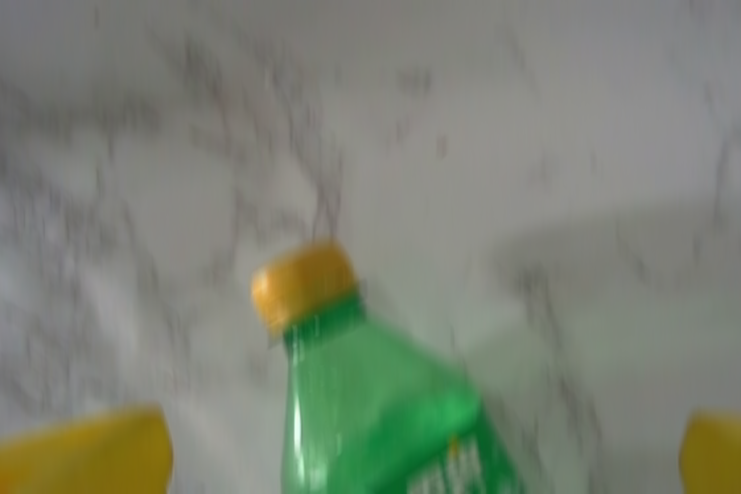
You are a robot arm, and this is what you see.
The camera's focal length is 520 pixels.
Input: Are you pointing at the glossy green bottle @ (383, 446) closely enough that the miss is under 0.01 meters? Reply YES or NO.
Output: NO
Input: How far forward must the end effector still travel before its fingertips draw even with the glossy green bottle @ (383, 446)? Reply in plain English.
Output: About 0.028 meters, forward only.
